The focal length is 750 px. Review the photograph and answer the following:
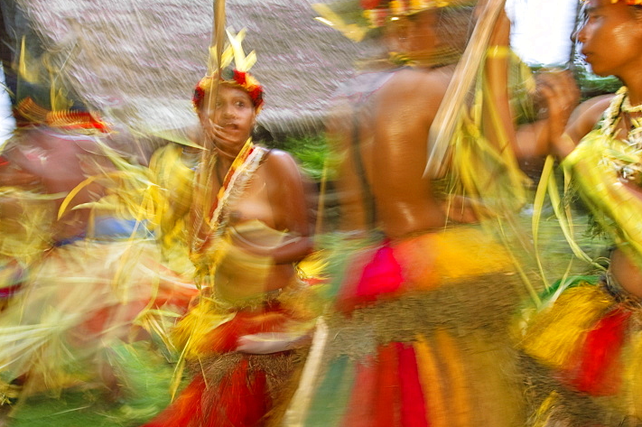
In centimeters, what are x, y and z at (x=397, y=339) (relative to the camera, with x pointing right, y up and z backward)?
(22, -36, -212)

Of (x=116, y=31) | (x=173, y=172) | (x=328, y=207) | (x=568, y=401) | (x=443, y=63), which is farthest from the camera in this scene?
(x=116, y=31)

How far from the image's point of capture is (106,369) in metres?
4.43

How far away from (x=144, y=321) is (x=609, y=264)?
230 centimetres

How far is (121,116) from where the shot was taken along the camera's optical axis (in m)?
6.71

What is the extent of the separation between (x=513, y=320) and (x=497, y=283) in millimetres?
129

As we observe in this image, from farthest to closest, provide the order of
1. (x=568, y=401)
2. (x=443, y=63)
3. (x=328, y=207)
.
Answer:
(x=328, y=207) > (x=443, y=63) > (x=568, y=401)

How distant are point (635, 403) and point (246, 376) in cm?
142

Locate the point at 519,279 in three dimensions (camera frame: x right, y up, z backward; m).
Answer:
(0.58, -0.19, -2.15)

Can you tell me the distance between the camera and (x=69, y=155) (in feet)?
14.4

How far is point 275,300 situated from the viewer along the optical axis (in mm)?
2853

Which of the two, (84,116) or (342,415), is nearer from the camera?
(342,415)

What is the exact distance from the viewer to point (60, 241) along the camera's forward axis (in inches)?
174

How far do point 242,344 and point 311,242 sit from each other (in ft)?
1.55

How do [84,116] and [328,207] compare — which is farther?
[84,116]

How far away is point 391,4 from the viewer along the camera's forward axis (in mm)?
2295

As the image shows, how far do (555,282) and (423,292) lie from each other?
1.41 ft

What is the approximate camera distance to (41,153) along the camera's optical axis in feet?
14.7

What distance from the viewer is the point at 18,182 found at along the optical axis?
4655 mm

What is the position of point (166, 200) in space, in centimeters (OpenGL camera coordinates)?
(-68, 6, -334)

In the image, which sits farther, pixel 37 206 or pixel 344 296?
pixel 37 206

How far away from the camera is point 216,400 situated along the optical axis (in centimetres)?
274

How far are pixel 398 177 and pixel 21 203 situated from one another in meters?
3.16
